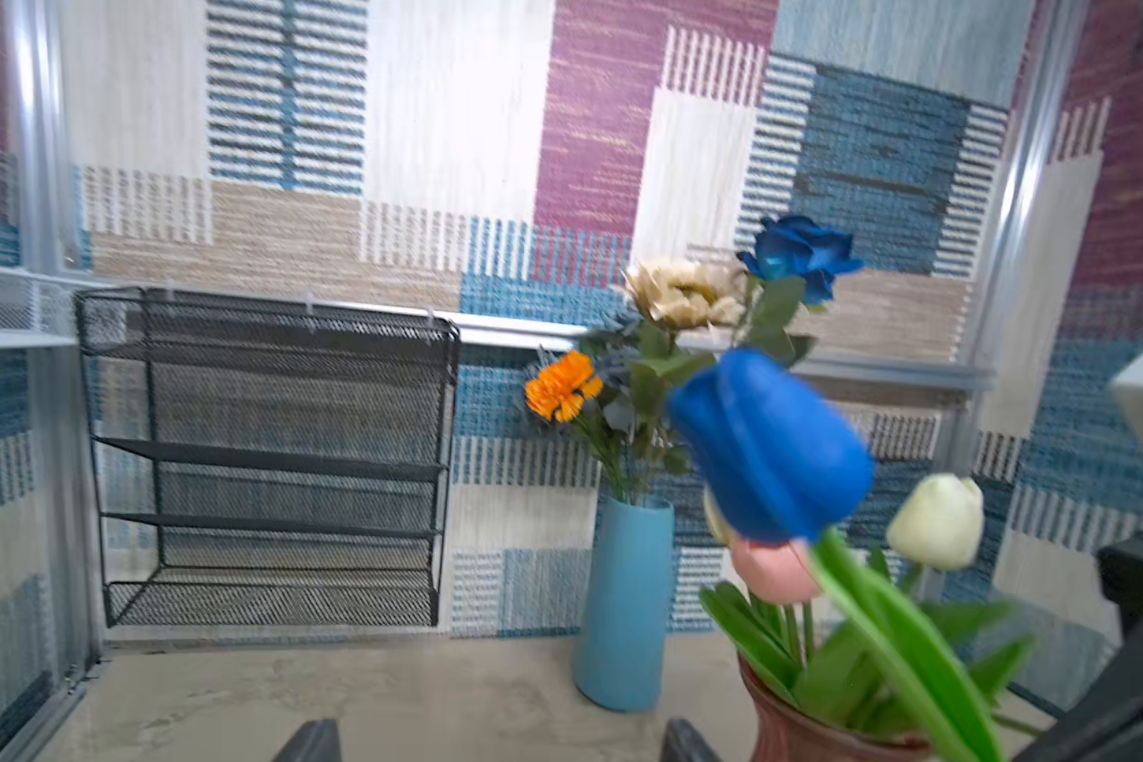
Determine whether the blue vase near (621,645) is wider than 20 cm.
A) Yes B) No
B) No
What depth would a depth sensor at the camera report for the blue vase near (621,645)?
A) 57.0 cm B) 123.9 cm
A) 57.0 cm
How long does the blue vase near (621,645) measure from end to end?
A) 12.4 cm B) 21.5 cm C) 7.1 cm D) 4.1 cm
B) 21.5 cm
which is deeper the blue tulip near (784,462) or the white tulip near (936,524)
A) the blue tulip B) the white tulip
B) the white tulip
